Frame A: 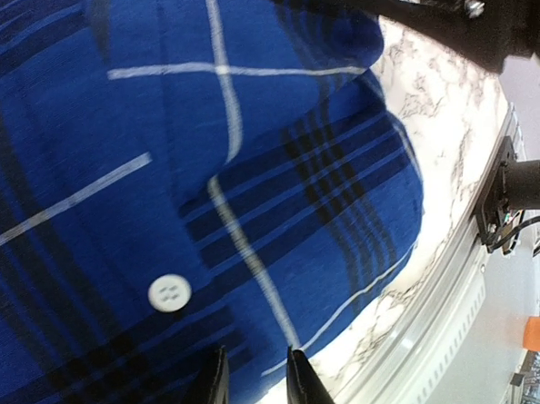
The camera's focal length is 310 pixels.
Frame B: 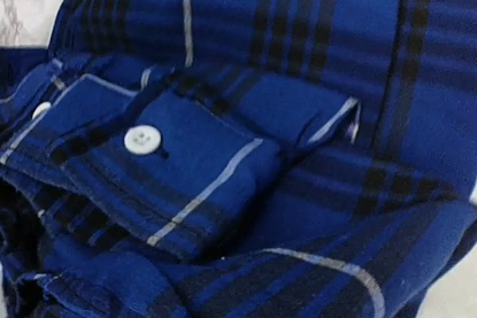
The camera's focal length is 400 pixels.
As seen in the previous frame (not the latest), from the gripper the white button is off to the left.
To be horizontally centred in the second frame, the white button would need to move right.
